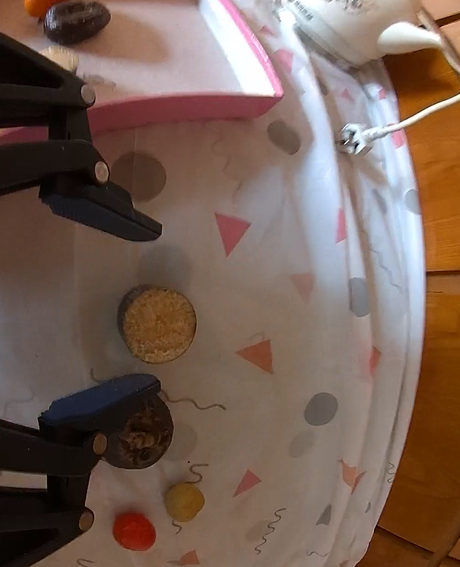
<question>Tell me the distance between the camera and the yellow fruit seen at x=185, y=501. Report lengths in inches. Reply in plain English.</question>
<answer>From where the picture was taken, the yellow fruit seen at x=185, y=501 is about 5.1 in away.</answer>
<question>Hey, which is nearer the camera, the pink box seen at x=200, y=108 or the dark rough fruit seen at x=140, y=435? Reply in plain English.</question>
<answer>For the pink box seen at x=200, y=108 versus the dark rough fruit seen at x=140, y=435, closer to the camera is the dark rough fruit.</answer>
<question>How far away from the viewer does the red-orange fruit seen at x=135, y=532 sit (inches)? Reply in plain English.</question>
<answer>In this image, the depth of the red-orange fruit seen at x=135, y=532 is roughly 4.3 in.</answer>
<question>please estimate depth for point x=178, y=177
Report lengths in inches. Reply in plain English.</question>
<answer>The estimated depth of point x=178, y=177 from the camera is 5.9 in.</answer>
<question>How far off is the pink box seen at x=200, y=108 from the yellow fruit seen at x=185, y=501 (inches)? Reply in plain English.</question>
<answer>The direct distance between the yellow fruit seen at x=185, y=501 and the pink box seen at x=200, y=108 works out to 9.3 in.</answer>
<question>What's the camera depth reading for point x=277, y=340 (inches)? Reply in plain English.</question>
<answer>The range from the camera to point x=277, y=340 is 7.3 in.</answer>
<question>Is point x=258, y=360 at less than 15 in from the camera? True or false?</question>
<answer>True</answer>
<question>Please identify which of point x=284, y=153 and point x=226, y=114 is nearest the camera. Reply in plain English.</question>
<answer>Between point x=284, y=153 and point x=226, y=114, the one that comes first in depth is point x=226, y=114.</answer>
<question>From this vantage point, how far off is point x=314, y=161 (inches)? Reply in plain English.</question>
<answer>Point x=314, y=161 has a depth from the camera of 7.6 in.</answer>
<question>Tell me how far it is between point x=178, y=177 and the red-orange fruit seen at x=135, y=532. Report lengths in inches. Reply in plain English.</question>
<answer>The distance separating point x=178, y=177 and the red-orange fruit seen at x=135, y=532 is roughly 8.5 in.</answer>
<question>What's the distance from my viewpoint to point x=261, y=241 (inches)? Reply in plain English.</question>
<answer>Along the camera's viewing axis, point x=261, y=241 is 7.0 in out.</answer>
